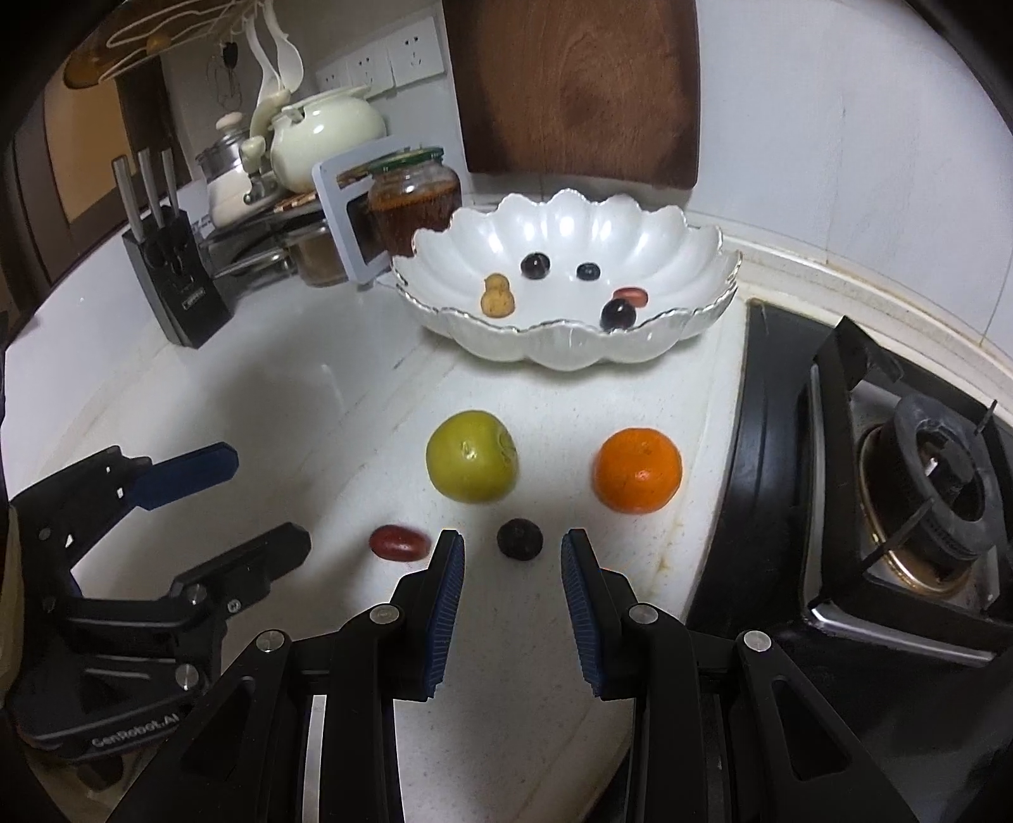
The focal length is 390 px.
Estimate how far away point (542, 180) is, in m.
0.40
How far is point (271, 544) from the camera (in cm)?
10.7
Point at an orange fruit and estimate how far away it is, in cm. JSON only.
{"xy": [638, 467], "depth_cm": 17.7}
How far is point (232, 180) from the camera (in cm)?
36.6
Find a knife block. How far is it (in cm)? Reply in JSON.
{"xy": [188, 307], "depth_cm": 40.2}
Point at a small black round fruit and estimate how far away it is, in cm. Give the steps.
Location: (518, 538)
Edge pixels: (496, 539), (542, 539)
Size in the image = 542 - 496 = 46 px
Real size ≈ 2.3 cm
Distance from the camera = focal length * real size / size in the image = 390 * 2.3 / 46 = 19.5 cm
